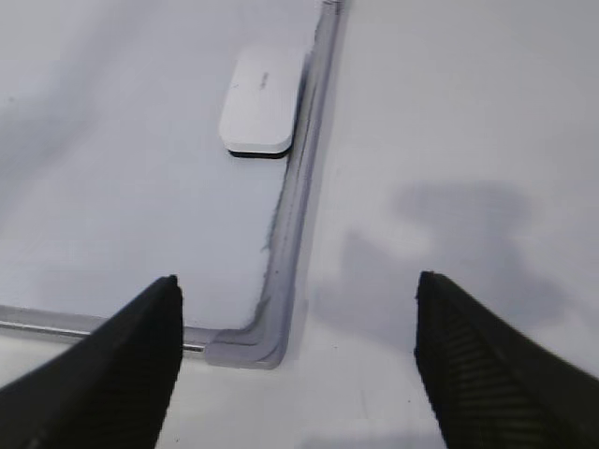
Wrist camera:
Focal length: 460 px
* **more distant: the eraser near (263,99) or the surface at (538,420):** the eraser near (263,99)
* **more distant: the surface at (320,27) or the surface at (399,295):** the surface at (320,27)
* **more distant: the surface at (284,267) or the surface at (231,70):** the surface at (231,70)
* **more distant: the surface at (579,321) or the surface at (209,183):** the surface at (209,183)
* **true distance the eraser near (263,99) to the surface at (538,420):** 376 millimetres
